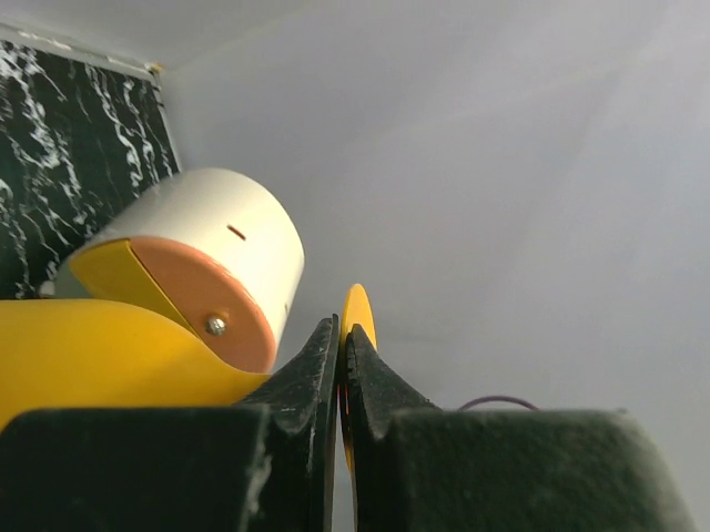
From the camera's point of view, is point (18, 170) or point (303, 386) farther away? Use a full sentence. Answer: Of point (303, 386) and point (18, 170), the one sitting further away is point (18, 170).
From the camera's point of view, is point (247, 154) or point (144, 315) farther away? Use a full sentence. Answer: Of point (144, 315) and point (247, 154), the one sitting further away is point (247, 154).
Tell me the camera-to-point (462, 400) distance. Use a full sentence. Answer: The distance between the lens and point (462, 400) is 72.4 cm.
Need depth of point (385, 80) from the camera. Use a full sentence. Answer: The z-distance from the camera to point (385, 80) is 67.3 cm.
